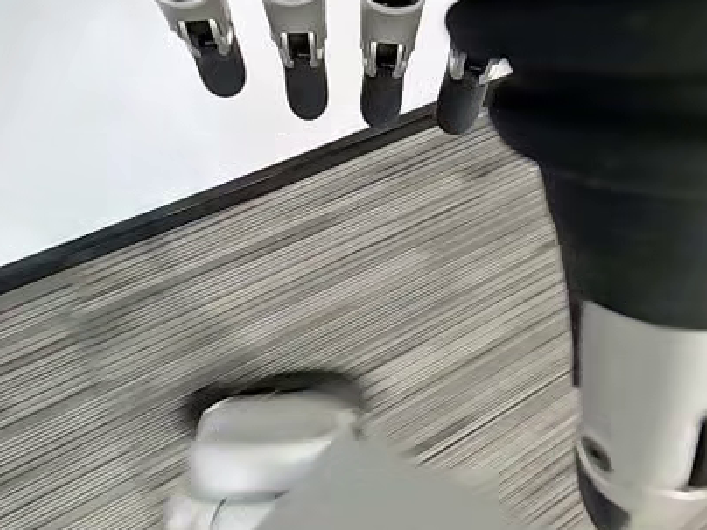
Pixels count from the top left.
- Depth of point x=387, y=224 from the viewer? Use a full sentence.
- The estimated depth of point x=387, y=224 from the camera is 63.6 cm.
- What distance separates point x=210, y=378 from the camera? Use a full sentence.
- Along the camera's viewing axis, point x=210, y=378 is 56.0 cm out.
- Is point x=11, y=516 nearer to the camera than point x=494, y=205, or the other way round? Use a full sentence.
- Point x=494, y=205 and point x=11, y=516 differ in depth, and the closer of them is point x=11, y=516.
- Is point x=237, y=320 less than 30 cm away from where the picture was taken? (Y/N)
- N.
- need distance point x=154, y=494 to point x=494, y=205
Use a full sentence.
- The direct distance between point x=154, y=494 and point x=494, y=205 works out to 49.3 cm.
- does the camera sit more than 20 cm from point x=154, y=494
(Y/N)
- Y.
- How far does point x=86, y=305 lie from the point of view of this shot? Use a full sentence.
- Relative to the camera, point x=86, y=305 sits at a depth of 53.4 cm.
